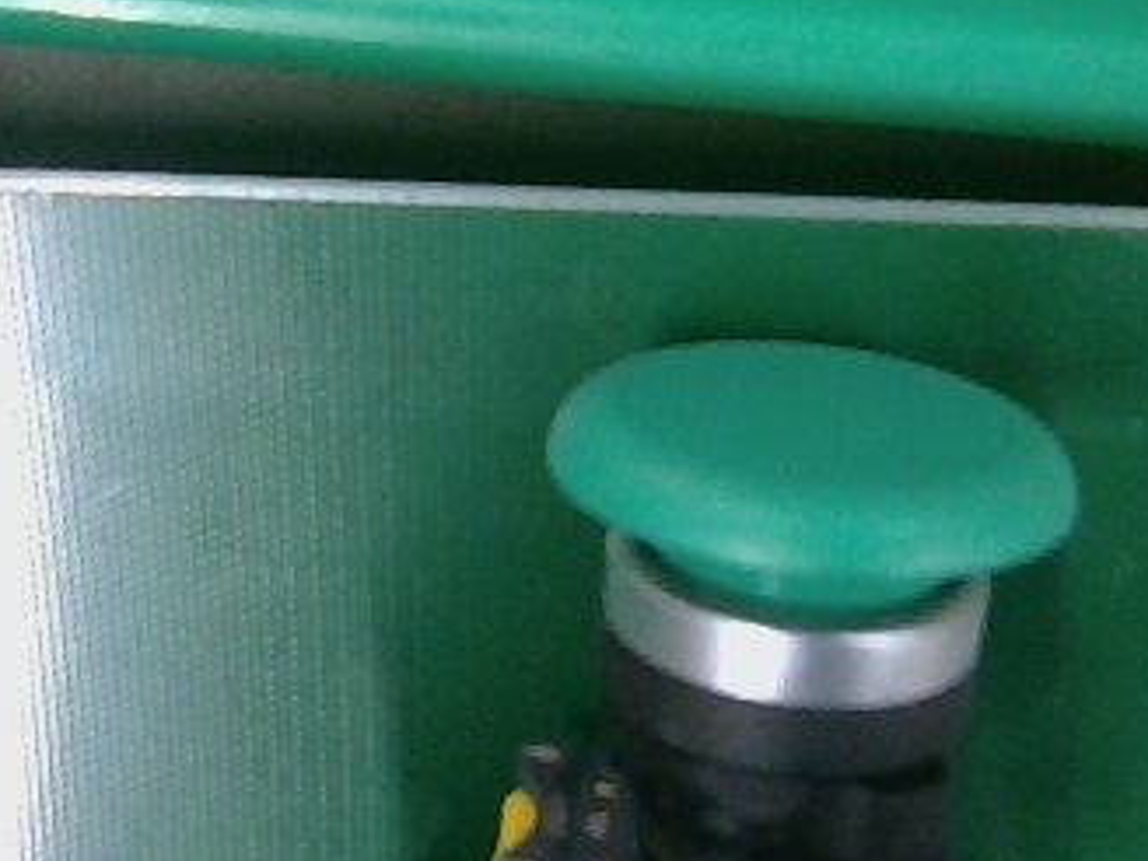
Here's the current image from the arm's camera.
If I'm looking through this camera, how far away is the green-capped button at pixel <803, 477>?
4.7 in
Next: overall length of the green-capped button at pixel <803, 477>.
1.5 in
